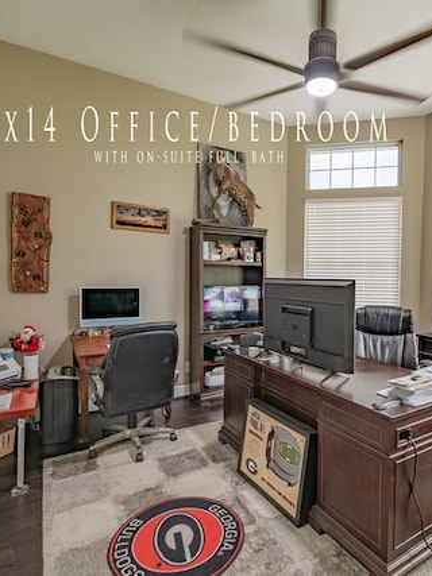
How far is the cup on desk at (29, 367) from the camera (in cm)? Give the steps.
Endpoints: (30, 353), (31, 381)
True size: about 22.3 cm
Size in the image = sqrt((31 - 30)^2 + (381 - 353)^2) = 28 px
Focal length: about 350 px
Depth = focal length * true size / size in the image = 350 * 22.3 / 28 = 278.8 cm
